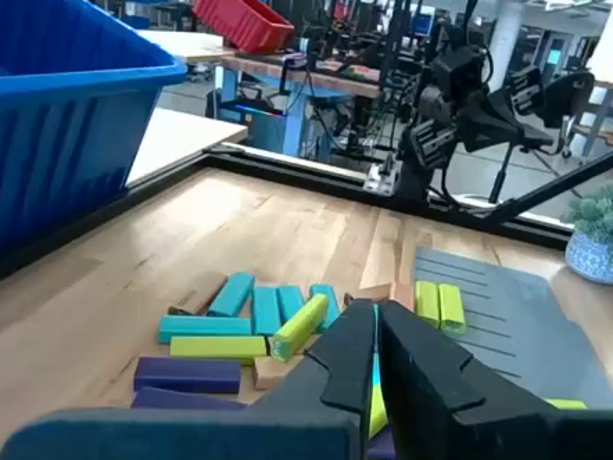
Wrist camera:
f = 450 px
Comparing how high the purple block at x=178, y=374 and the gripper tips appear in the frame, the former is lower.
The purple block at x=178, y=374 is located 256 millimeters from the end effector's fingertips.
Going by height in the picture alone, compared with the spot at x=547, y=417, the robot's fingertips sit higher.
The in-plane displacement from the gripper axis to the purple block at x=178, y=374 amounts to 120 millimeters to the left and 146 millimeters down.
